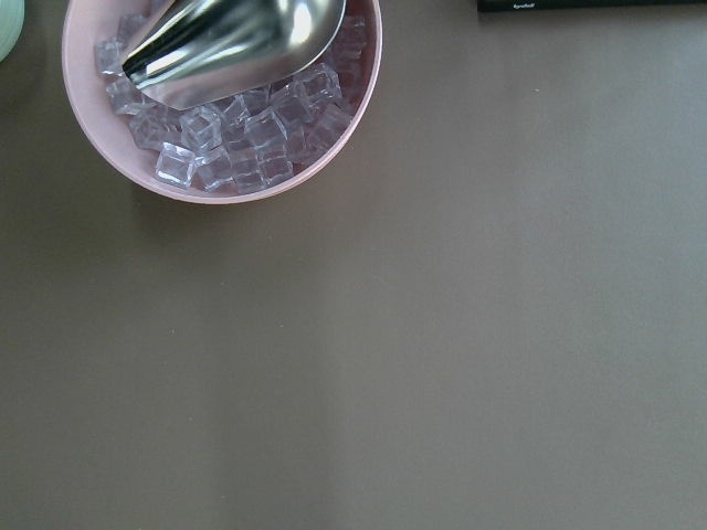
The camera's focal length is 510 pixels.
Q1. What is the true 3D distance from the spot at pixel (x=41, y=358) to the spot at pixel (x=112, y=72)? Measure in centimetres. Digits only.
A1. 23.6

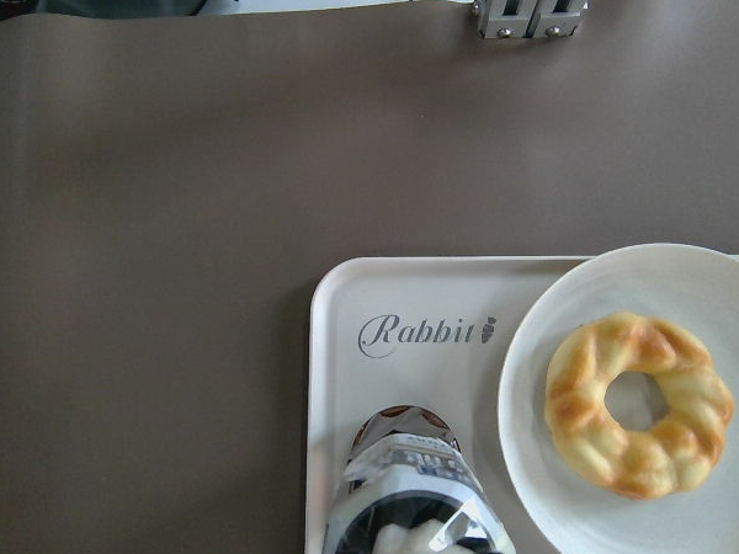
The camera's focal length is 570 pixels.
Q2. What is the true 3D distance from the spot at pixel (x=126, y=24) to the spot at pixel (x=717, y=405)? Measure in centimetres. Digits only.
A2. 46.7

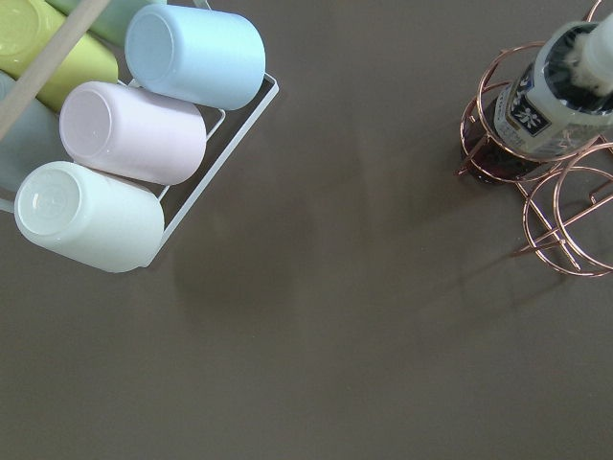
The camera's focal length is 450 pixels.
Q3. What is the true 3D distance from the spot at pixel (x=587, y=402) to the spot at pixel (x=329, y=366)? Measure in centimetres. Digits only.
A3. 22.2

